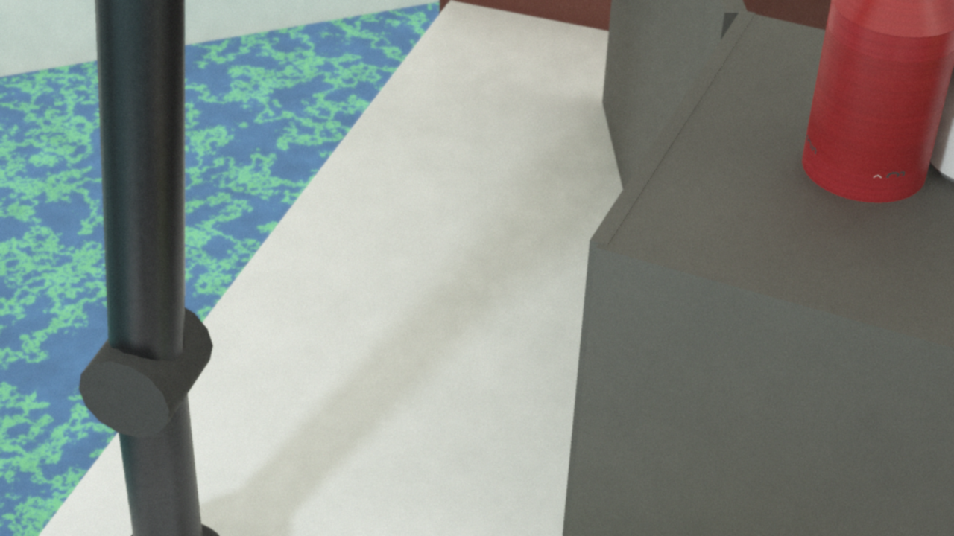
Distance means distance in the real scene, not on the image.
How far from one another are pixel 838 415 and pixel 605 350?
11.7 cm

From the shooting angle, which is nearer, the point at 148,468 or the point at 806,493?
the point at 806,493

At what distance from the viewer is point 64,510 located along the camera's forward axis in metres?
1.039

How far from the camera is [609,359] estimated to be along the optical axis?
2.635ft

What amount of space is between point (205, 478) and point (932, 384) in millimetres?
518

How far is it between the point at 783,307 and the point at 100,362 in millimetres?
352

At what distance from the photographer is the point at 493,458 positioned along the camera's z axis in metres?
1.089

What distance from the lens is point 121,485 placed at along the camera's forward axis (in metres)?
1.058

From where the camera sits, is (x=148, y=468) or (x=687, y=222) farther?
(x=148, y=468)

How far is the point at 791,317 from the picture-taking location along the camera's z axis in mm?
743

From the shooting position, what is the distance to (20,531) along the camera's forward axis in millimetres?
2083

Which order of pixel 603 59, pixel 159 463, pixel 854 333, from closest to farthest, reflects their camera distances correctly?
pixel 854 333, pixel 159 463, pixel 603 59

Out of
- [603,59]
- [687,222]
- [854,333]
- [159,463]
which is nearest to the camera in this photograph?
[854,333]

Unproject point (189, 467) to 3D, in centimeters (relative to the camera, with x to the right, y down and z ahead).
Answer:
(-16.2, 11.2, 90.9)

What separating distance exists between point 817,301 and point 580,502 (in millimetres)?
198

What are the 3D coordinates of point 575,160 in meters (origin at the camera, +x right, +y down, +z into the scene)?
(0.084, -0.092, 1.381)

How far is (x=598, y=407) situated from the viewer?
0.824 metres

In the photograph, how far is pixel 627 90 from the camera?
1311 millimetres

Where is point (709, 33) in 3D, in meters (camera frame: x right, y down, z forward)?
(0.144, -0.146, 1.002)

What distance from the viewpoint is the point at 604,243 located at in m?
0.769

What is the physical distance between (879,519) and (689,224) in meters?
0.173

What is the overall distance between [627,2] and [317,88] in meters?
1.720

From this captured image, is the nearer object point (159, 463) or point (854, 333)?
point (854, 333)
